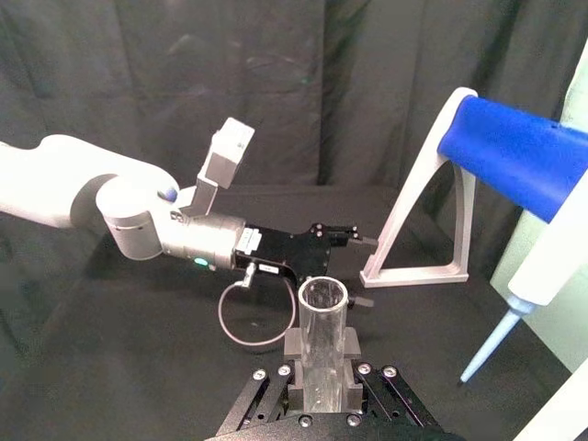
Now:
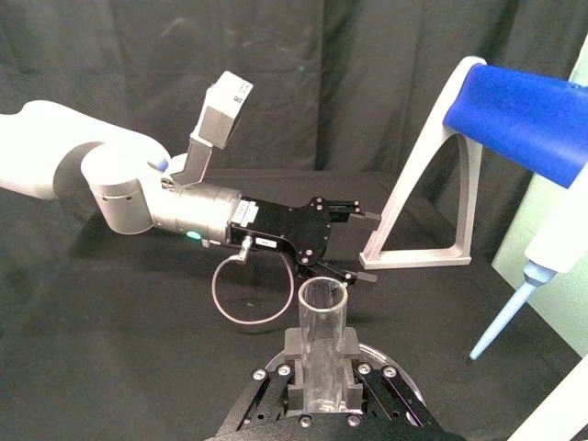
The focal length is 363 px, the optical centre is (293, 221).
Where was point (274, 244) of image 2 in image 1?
[276, 270]
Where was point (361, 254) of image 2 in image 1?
[361, 273]
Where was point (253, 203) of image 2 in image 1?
[256, 230]
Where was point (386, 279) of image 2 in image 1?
[385, 298]
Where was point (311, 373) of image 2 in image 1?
moved
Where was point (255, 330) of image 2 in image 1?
[260, 350]
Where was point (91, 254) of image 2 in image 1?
[104, 275]
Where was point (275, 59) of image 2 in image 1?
[278, 80]
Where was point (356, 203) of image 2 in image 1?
[355, 229]
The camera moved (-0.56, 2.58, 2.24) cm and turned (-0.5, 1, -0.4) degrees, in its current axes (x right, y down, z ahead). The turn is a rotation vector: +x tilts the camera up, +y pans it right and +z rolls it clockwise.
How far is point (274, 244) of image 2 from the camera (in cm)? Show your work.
Match in image 1: (276, 270)
Lens distortion: small
With the camera's turn undone = (276, 270) rotated by (0.5, -1, 0.4) degrees = (269, 267)
Parallax in y = 267 - 244 = 23 px
Pixels from centre = 267 - 221 = 46 px
Depth = (focal length × move down - pixels from centre × move ahead) / parallax = (363 × 2.58 - 46 × 2.24) / 23 = (936.54 - 103.04) / 23 = 833.5 / 23 = 36.2 cm
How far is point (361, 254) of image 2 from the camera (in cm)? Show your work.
Match in image 1: (361, 273)
Lens distortion: small
With the camera's turn undone = (361, 273) rotated by (0.5, -1, 0.4) degrees = (354, 270)
Parallax in y = 270 - 254 = 16 px
Pixels from centre = 270 - 221 = 49 px
Depth = (focal length × move down - pixels from centre × move ahead) / parallax = (363 × 2.58 - 49 × 2.24) / 16 = (936.54 - 109.76) / 16 = 826.78 / 16 = 51.7 cm
